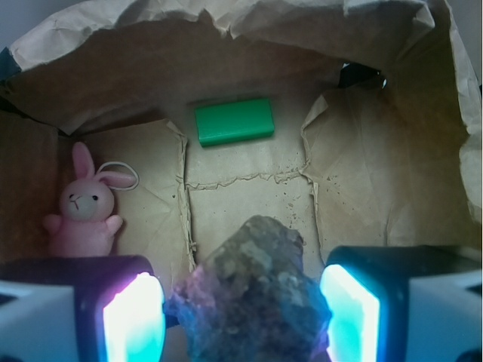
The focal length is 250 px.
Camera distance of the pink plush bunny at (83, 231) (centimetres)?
Roughly 18.5 cm from the viewpoint.
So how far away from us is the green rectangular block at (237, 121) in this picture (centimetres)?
20.7 cm, roughly.
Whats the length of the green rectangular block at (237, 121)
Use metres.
around 0.061 m
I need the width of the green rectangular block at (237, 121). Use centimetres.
Somewhere near 3.2 cm.
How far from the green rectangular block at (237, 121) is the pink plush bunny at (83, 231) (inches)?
Best guess: 5.9 in.
